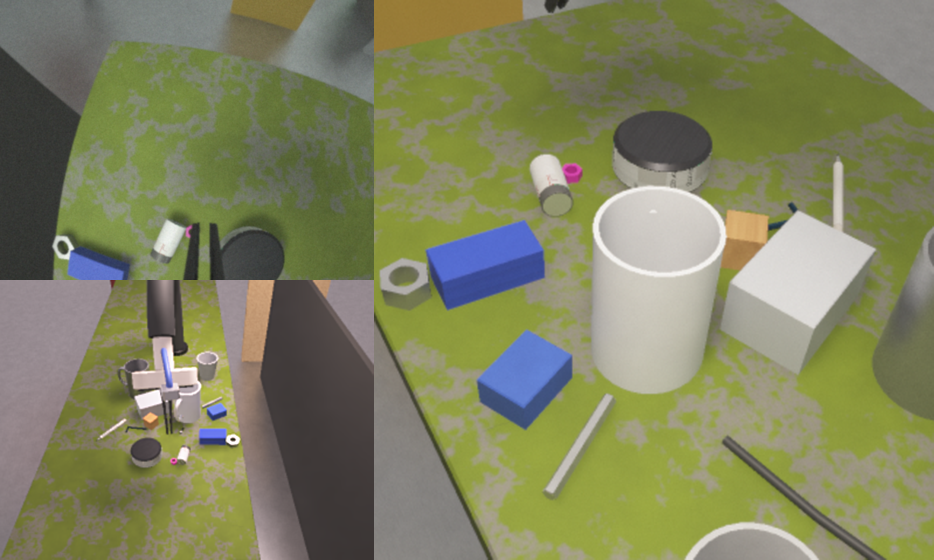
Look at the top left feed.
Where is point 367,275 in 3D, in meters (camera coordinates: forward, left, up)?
(0.211, -0.313, -0.226)

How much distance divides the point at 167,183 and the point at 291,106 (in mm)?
213

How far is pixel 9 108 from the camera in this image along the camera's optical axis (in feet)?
1.443

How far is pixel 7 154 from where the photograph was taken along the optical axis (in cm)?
45.0

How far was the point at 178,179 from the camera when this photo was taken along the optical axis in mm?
262

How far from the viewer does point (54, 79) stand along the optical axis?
1163 millimetres

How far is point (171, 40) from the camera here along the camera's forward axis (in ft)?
3.976

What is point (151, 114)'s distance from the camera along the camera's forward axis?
0.939 feet

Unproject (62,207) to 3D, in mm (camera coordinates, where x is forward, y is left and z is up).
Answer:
(253, 179, -92)

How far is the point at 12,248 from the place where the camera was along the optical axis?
17.63 inches

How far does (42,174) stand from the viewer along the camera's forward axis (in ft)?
2.055

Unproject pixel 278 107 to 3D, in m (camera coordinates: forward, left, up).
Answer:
(0.289, -0.133, 0.051)

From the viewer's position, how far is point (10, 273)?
0.415 meters

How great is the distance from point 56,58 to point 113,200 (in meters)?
1.426

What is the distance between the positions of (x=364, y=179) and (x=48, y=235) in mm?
1002
